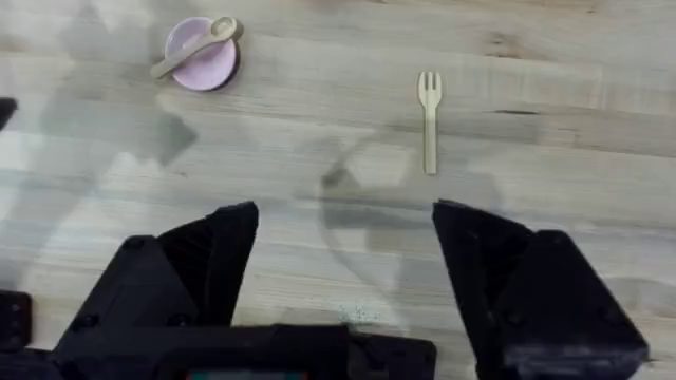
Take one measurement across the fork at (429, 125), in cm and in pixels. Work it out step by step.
True span ≈ 11.4 cm
Edge pixels: (429, 72), (429, 174)
Apparent span = 174 − 72 = 102 px
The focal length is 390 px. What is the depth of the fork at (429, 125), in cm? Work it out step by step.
Distance from the camera = focal length × true span / apparent span = 390 × 11.4 / 102 = 43.6 cm
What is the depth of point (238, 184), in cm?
45.1
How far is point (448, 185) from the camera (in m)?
0.44
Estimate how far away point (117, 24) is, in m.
0.44
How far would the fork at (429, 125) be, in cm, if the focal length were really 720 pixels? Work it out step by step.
Distance from the camera = focal length × true span / apparent span = 720 × 11.4 / 102 = 80.5 cm
